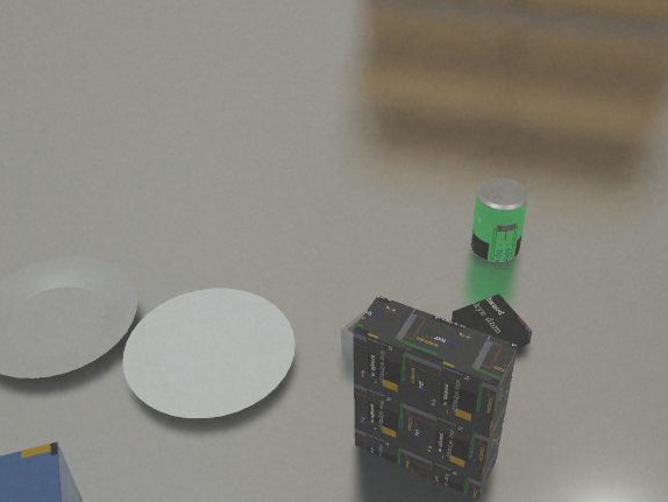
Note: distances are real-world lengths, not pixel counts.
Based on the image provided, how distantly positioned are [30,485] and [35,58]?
124.1 centimetres

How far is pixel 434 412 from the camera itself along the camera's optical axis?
2.941 feet

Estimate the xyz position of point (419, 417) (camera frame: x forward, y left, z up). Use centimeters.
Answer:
(91.5, -9.5, -18.4)

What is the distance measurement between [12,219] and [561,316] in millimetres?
888

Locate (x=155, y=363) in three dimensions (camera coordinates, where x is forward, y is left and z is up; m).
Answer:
(1.115, 0.242, -0.153)

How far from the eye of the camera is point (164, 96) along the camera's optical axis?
5.386ft

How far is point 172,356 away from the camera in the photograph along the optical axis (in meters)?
1.13

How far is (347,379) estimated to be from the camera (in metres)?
1.10

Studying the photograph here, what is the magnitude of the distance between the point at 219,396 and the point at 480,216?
45.8cm

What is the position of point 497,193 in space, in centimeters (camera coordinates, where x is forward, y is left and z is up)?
(120.3, -23.6, 8.2)

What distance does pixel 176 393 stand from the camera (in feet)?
3.53

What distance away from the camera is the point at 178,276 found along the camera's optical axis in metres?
1.25

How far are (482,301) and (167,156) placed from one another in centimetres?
65.0

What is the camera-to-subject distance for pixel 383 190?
54.96 inches

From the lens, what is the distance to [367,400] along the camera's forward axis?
37.18 inches

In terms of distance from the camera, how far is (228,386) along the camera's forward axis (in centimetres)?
108.7
